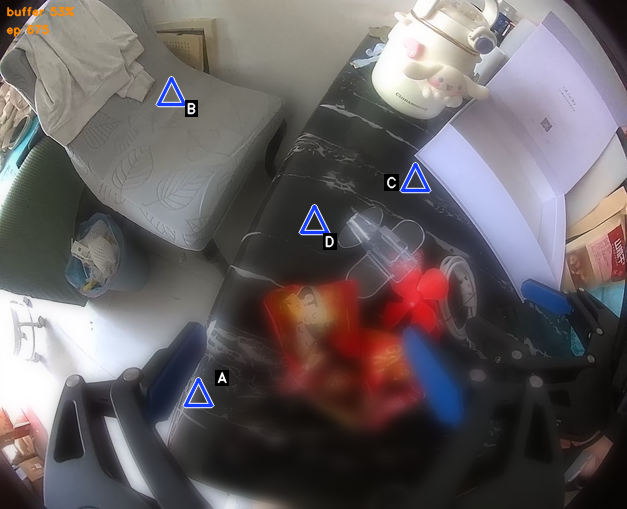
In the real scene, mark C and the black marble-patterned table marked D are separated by 0.114 metres, point to point.
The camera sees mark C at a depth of 0.205 metres.
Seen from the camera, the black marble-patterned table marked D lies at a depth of 0.176 metres.
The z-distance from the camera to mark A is 0.132 metres.
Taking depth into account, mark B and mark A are 0.695 metres apart.
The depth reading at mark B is 0.473 metres.
